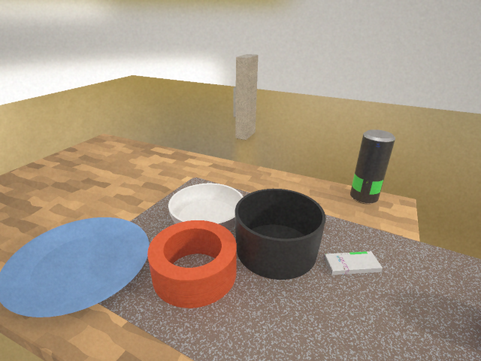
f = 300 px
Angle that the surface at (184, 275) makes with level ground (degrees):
0
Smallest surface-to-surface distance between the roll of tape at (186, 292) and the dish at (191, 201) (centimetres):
0.7
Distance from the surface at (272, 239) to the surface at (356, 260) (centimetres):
14.4
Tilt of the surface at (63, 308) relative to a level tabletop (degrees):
22
